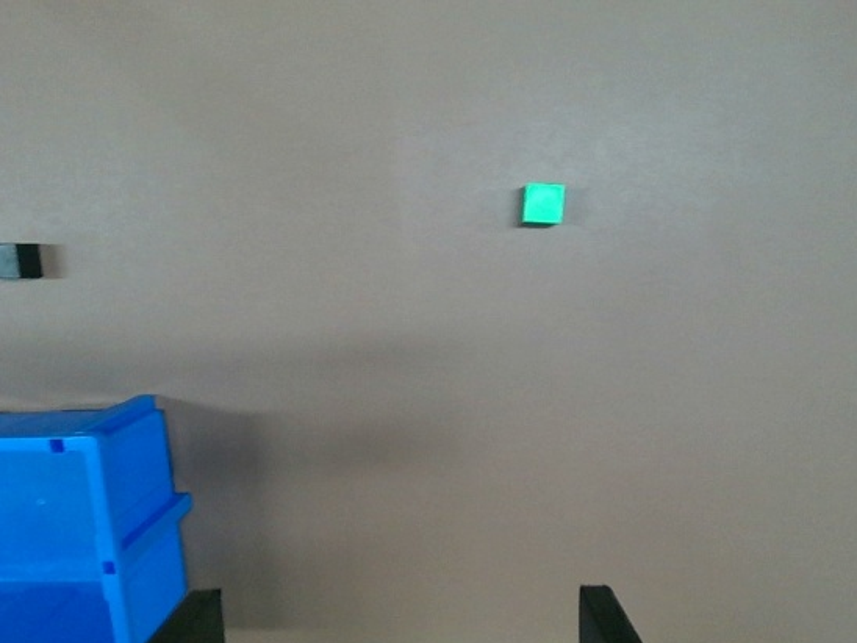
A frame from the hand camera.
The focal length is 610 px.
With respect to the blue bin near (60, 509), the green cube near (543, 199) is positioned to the right in the frame.
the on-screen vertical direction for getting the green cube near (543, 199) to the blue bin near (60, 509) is down
